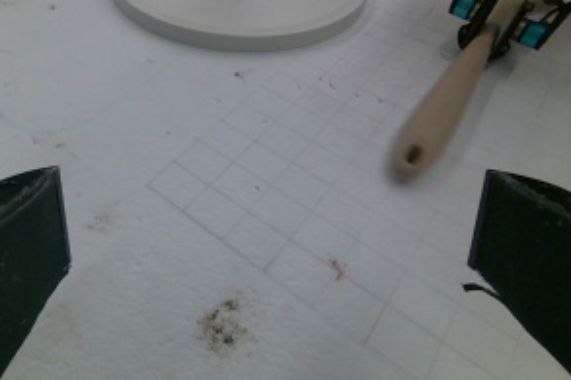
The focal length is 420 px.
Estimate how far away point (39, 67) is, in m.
0.265
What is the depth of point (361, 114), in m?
0.249
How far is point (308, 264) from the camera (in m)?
0.184
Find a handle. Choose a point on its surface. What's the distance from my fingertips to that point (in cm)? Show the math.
Where the fingertips would meet: at (262, 189), depth ≈ 11.4 cm
Handle: at (431, 125), depth ≈ 22.4 cm
Ahead = object depth - fingertip depth = 22.4 - 11.4 = 11.0 cm
Right of the fingertips ≈ 9.9 cm
Down from the fingertips ≈ -2.7 cm
Straight-line distance = sqrt(ahead^2 + right^2 + down^2) = sqrt(11.0^2 + 9.9^2 + (-2.7)^2) = 15.0 cm
